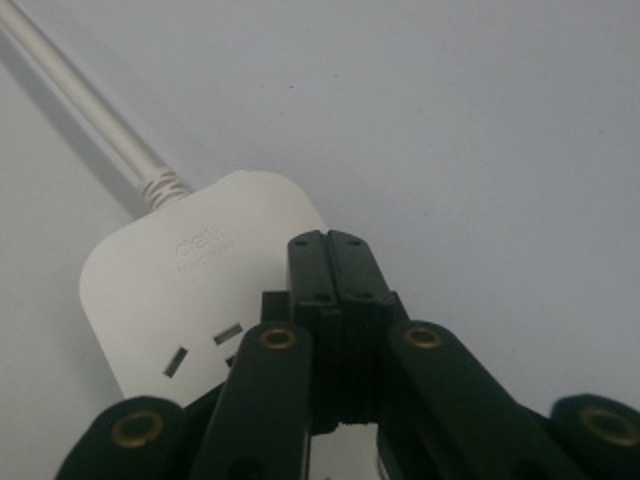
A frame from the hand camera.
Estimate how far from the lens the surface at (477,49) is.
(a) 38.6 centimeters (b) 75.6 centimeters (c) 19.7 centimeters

c

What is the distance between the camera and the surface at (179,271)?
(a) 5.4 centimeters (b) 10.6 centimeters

b

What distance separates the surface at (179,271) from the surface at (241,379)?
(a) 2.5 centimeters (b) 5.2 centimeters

b

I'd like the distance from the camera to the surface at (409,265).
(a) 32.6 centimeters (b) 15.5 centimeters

b

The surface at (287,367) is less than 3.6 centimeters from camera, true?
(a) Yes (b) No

b

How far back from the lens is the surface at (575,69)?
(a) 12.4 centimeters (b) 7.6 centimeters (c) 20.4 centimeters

c

